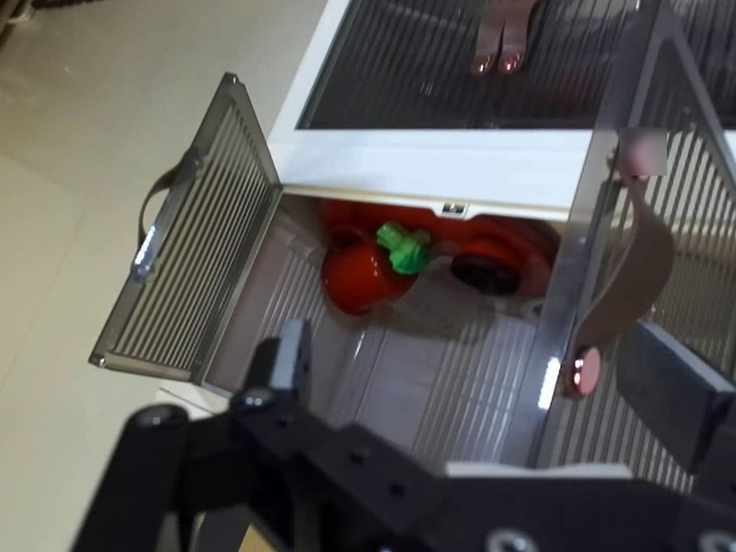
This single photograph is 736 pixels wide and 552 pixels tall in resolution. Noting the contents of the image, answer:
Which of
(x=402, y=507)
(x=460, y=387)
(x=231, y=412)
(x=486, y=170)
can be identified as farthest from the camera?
(x=460, y=387)

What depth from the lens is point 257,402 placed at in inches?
4.41

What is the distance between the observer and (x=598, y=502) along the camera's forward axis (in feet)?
0.299

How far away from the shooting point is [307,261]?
0.663 m

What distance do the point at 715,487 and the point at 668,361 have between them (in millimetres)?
58

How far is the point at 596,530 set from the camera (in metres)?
0.085

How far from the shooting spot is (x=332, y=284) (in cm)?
67.4

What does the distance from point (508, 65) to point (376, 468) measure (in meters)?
0.433

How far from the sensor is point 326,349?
71.5 cm

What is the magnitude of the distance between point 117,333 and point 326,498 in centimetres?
29.8

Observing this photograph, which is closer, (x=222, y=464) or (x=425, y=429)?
(x=222, y=464)

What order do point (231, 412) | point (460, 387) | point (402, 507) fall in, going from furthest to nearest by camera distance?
point (460, 387)
point (231, 412)
point (402, 507)

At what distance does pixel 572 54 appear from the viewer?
16.93 inches

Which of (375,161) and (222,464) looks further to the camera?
(375,161)

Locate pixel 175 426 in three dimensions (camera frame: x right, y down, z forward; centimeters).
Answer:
(-3.6, 2.8, 10.4)

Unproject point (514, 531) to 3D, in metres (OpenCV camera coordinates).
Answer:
(0.019, 0.034, 0.074)

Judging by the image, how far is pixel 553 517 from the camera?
8.7 centimetres

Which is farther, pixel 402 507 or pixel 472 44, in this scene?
pixel 472 44

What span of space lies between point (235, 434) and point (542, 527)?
5.9 cm

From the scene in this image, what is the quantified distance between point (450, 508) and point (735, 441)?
54mm

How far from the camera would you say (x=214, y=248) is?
45.3 centimetres

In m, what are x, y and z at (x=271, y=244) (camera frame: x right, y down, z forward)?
(-0.104, -0.034, 0.598)

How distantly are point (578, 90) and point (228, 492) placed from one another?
0.396m
